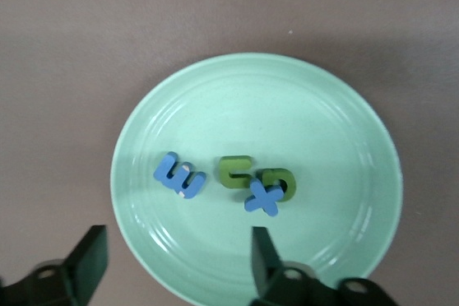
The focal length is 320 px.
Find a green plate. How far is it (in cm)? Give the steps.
Location: (276, 109)
Edge pixels: (117, 220), (389, 136)
Size in the image = √((389 − 117)² + (220 − 136)²) = 285 px
Physical size ≈ 19.8 cm
Depth = focal length × physical size / size in the image = 320 × 19.8 / 285 = 22.2 cm
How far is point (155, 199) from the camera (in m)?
0.253
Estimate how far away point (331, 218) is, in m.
0.237
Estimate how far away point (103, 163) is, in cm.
26.4
